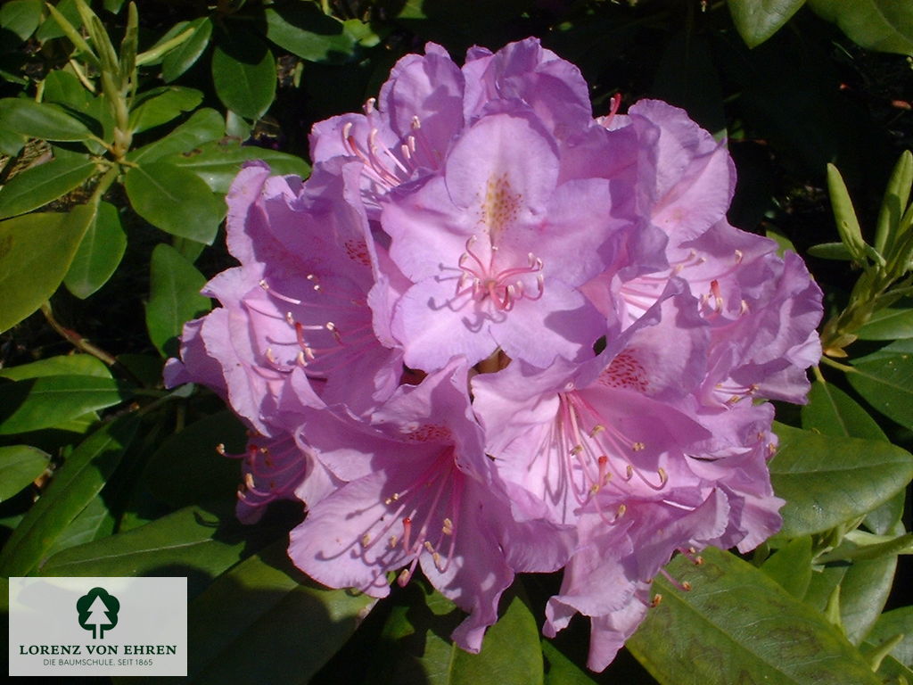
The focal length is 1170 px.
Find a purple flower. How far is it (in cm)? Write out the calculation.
Location: (423, 506)
Endpoints: (313, 429), (555, 569)
Apparent size = √((555 − 313)² + (569 − 429)²) = 280 px
True size ≈ 6.3 cm
Depth = focal length × true size / apparent size = 1170 × 6.3 / 280 = 26.3 cm
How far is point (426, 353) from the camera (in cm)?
24.6
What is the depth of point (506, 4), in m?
0.369
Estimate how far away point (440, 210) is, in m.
0.253
